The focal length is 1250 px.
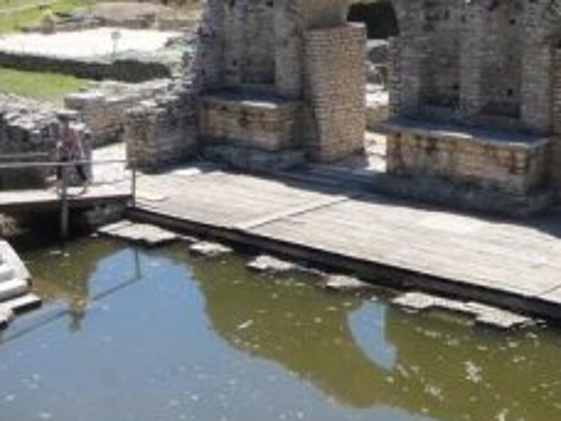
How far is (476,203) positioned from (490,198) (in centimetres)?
23

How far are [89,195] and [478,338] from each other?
5.83 metres

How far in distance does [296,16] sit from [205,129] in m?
2.23

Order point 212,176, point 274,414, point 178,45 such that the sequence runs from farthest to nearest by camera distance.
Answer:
point 178,45 → point 212,176 → point 274,414

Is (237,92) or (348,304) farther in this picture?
(237,92)

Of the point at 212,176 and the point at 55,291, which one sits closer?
the point at 55,291

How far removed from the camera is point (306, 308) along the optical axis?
1330cm

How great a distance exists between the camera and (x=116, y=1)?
119ft

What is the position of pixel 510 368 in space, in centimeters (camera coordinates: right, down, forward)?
(215, 147, 1171)

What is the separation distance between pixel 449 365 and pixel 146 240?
4.85 m

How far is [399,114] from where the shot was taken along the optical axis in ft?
56.2

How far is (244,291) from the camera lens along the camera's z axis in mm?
13759

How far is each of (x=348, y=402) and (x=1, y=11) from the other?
86.3ft

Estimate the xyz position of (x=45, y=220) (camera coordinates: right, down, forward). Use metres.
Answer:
(-3.05, 0.13, 16.09)

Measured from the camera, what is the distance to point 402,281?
13750 millimetres

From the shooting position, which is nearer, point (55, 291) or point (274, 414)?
point (274, 414)

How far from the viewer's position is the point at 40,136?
1662 centimetres

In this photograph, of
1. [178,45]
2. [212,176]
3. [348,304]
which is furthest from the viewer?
[178,45]

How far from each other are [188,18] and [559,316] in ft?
75.8

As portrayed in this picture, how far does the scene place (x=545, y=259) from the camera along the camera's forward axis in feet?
45.7

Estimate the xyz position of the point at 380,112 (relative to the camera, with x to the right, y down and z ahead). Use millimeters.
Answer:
(1623, -1606, 20386)

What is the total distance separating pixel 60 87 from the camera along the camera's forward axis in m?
23.3

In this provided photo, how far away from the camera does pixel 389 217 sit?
15.6m
